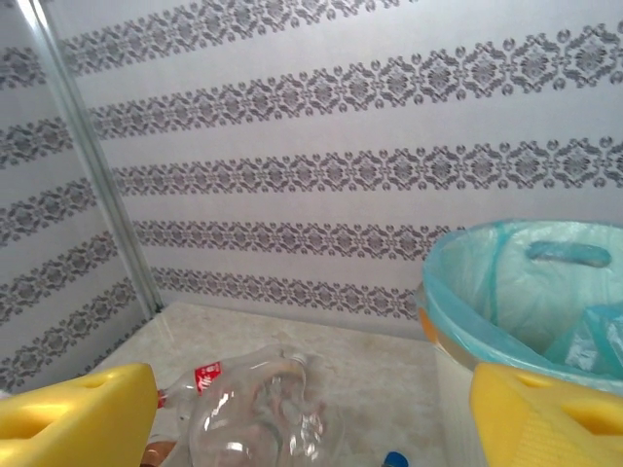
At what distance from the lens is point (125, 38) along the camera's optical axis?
71.5 centimetres

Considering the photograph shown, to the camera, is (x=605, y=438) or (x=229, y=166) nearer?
(x=605, y=438)

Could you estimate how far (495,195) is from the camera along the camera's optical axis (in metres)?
0.583

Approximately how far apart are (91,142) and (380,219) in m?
0.666

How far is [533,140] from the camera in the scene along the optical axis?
1.738 ft

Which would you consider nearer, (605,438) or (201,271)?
(605,438)

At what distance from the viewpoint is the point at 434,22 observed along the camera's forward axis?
0.515 meters

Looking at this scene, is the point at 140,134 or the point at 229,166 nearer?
the point at 229,166

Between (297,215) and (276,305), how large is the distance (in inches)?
9.63

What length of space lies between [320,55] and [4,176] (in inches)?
24.95

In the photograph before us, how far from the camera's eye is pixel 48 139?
2.580 ft

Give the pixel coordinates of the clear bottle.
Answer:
[258,413]

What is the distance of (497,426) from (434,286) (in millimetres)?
303

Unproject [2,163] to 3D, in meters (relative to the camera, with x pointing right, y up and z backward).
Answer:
(-0.584, 0.139, -0.715)

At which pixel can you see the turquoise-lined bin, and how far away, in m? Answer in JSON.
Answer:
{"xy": [516, 282], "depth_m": 0.491}

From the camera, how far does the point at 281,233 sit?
78.0 cm

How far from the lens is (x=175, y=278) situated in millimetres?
981

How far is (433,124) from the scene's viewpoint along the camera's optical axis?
574 mm

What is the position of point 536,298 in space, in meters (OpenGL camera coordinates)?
(0.288, -0.078, -0.487)
